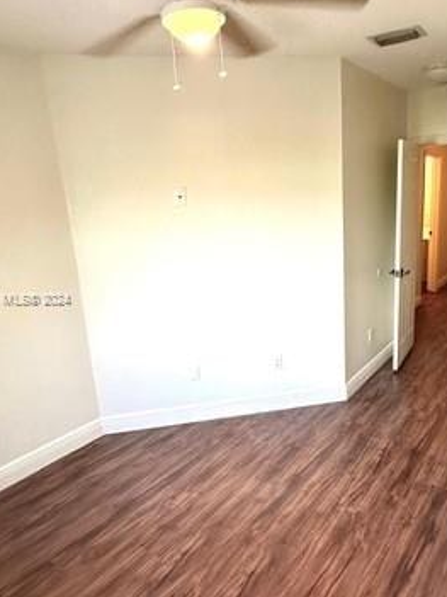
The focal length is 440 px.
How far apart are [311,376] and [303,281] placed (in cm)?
76

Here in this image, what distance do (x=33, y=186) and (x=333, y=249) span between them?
2.00m

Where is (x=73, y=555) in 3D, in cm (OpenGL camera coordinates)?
(-70, -123, -224)

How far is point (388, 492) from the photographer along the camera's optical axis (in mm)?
2348

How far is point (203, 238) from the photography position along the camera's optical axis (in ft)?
10.2

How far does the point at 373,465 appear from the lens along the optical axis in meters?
2.60

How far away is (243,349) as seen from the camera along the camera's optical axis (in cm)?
331

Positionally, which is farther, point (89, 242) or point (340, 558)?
point (89, 242)

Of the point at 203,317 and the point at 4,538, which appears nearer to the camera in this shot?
the point at 4,538

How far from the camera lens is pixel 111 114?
2.92m

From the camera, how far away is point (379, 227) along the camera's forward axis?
12.2 ft

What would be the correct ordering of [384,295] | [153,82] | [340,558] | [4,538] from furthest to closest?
[384,295], [153,82], [4,538], [340,558]

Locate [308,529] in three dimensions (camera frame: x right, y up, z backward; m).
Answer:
(0.43, -1.15, -2.16)

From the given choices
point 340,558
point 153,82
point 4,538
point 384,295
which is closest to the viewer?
point 340,558

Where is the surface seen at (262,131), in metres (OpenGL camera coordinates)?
(0.29, 1.14, -3.02)

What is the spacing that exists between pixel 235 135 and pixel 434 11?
1.36m

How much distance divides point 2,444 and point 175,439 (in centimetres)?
104

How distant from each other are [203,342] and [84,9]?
2.06m

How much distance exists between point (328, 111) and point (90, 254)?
1.89m

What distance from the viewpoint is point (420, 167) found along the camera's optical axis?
13.7 ft

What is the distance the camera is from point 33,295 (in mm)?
2927

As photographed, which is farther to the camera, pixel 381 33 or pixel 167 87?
pixel 167 87

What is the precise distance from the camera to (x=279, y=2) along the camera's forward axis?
1936 millimetres
